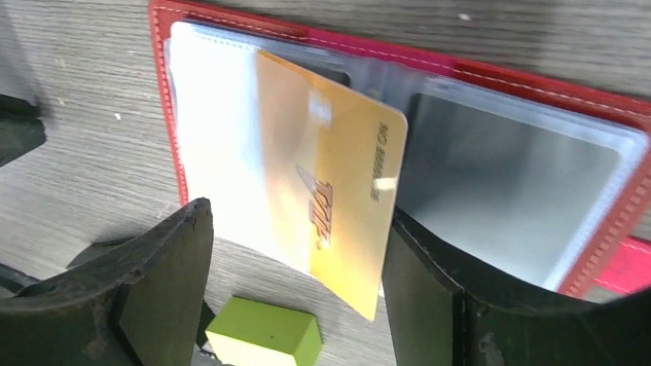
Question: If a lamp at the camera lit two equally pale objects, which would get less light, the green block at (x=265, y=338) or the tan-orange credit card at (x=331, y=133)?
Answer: the green block

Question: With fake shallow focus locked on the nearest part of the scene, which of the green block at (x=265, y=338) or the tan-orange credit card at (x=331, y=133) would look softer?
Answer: the green block

